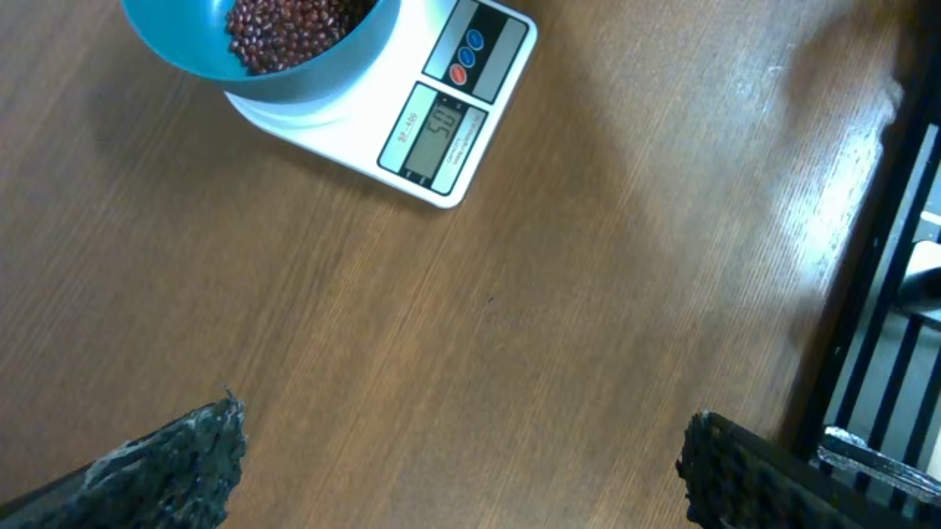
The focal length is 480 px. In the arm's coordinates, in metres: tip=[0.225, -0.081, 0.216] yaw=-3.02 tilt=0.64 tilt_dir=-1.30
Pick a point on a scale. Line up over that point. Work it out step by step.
Scale: at (406, 127)
Spot straight below the gripper: (506, 375)
Gap right in the picture ≈ -0.068 m
Gap up in the picture ≈ 0.168 m
Picture right, in the arm's axes = (cos(yaw), sin(yaw)) = (cos(-3.02), sin(-3.02)) = (-0.993, -0.121)
Picture up, in the arm's axes = (-sin(yaw), cos(yaw)) = (0.121, -0.993)
Move = gap right × picture right + gap up × picture up = -0.068 × (-0.993, -0.121) + 0.168 × (0.121, -0.993) = (0.088, -0.159) m
New position = tip + move = (0.225, -0.081) + (0.088, -0.159) = (0.313, -0.240) m
Distance to move = √(0.088² + (-0.159)²) = 0.182 m
Lined up before the move (within 0.02 m)? 0.182 ≥ 0.02, so no
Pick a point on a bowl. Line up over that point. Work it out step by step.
Bowl: at (178, 27)
Spot straight below the gripper: (506, 375)
Gap right in the picture ≈ -0.201 m
Gap up in the picture ≈ 0.215 m
Picture right, in the arm's axes = (cos(yaw), sin(yaw)) = (cos(-3.02), sin(-3.02)) = (-0.993, -0.121)
Picture up, in the arm's axes = (-sin(yaw), cos(yaw)) = (0.121, -0.993)
Move = gap right × picture right + gap up × picture up = -0.201 × (-0.993, -0.121) + 0.215 × (0.121, -0.993) = (0.226, -0.189) m
New position = tip + move = (0.225, -0.081) + (0.226, -0.189) = (0.451, -0.270) m
Distance to move = √(0.226² + (-0.189)²) = 0.295 m
Lined up before the move (within 0.02 m)? 0.295 ≥ 0.02, so no
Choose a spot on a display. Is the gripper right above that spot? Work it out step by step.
Display: at (443, 122)
Spot straight below the gripper: (506, 375)
Gap right in the picture ≈ -0.042 m
Gap up in the picture ≈ 0.172 m
Picture right, in the arm's axes = (cos(yaw), sin(yaw)) = (cos(-3.02), sin(-3.02)) = (-0.993, -0.121)
Picture up, in the arm's axes = (-sin(yaw), cos(yaw)) = (0.121, -0.993)
Move = gap right × picture right + gap up × picture up = -0.042 × (-0.993, -0.121) + 0.172 × (0.121, -0.993) = (0.063, -0.166) m
New position = tip + move = (0.225, -0.081) + (0.063, -0.166) = (0.288, -0.247) m
Distance to move = √(0.063² + (-0.166)²) = 0.178 m
Lined up (within 0.02 m)? 0.178 ≥ 0.02, so no
